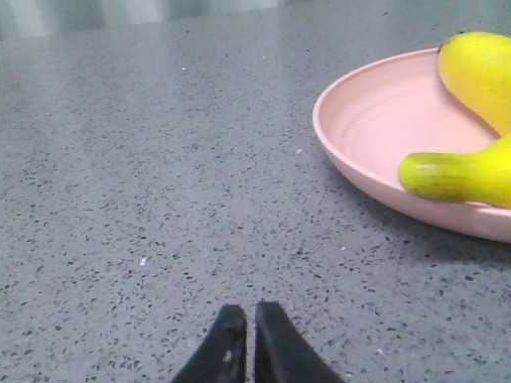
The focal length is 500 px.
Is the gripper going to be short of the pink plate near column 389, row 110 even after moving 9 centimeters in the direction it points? yep
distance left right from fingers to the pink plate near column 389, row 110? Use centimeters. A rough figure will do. right: 9
